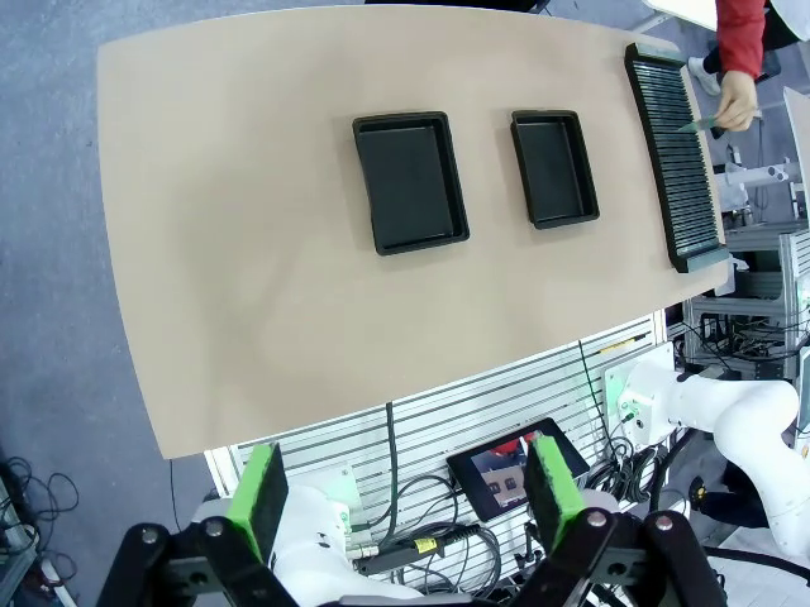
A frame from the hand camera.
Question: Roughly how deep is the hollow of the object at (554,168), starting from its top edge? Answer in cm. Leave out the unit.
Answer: 2.9

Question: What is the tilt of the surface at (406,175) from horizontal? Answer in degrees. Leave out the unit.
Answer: 1

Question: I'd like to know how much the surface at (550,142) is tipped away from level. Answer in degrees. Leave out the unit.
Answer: 0

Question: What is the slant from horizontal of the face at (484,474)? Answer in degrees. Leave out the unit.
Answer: 57

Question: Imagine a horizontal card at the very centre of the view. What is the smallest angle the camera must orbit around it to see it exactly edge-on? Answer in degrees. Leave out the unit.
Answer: 71

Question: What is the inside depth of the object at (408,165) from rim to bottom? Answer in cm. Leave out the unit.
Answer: 2.9

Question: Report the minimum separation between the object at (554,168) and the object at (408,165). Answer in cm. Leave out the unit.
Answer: 10.9

